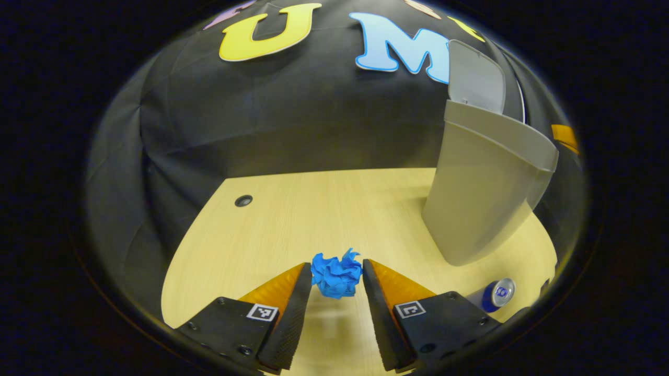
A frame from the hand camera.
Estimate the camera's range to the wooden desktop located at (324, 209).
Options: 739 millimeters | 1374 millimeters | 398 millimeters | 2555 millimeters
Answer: 398 millimeters
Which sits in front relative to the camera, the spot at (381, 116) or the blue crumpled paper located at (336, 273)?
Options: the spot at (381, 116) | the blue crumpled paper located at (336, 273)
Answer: the blue crumpled paper located at (336, 273)
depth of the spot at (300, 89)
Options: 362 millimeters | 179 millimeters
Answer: 362 millimeters
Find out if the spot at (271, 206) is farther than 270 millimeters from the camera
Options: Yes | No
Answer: Yes
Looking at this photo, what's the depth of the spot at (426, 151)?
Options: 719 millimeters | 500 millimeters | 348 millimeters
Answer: 500 millimeters
